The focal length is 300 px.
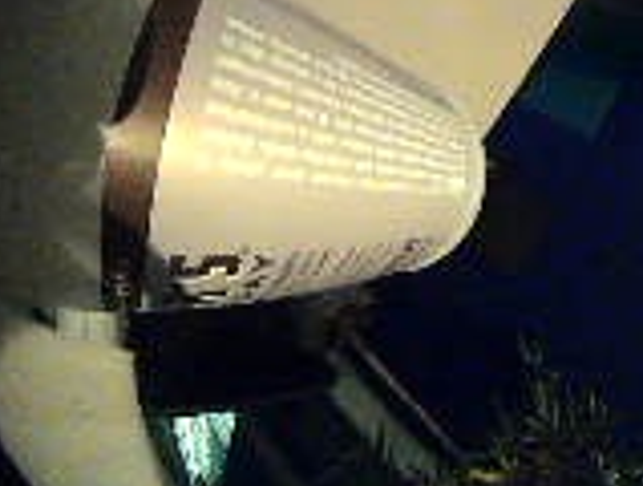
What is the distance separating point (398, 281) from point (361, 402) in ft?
4.769

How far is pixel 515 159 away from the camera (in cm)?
134.8

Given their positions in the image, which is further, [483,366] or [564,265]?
[483,366]

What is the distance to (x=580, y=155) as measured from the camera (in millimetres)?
1062

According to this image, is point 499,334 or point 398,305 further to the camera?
point 398,305

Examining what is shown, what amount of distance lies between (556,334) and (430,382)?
3.631 ft

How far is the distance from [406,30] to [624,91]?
1.431m

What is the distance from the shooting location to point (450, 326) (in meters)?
1.984

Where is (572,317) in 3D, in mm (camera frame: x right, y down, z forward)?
(1240, 514, 1297)

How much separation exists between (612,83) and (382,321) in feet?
7.745

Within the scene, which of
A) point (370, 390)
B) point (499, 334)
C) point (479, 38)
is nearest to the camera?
point (479, 38)

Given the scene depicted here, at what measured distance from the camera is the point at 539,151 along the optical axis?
1.227 meters

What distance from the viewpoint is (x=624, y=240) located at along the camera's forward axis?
0.981 m

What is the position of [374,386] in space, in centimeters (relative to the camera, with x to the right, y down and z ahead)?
(39.2, 138.4, 296.3)

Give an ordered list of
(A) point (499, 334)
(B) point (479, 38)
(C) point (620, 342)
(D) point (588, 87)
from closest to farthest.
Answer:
(B) point (479, 38)
(D) point (588, 87)
(C) point (620, 342)
(A) point (499, 334)

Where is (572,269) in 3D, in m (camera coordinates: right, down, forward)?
(1.223, 0.234, 1.242)

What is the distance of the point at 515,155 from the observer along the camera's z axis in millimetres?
1341

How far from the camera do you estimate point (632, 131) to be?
0.813m

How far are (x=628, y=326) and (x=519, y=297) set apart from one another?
0.629m

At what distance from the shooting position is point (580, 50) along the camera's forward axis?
2.790 ft

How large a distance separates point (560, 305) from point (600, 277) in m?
0.282

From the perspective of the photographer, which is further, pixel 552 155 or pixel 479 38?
pixel 552 155

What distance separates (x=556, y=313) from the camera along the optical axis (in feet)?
4.494
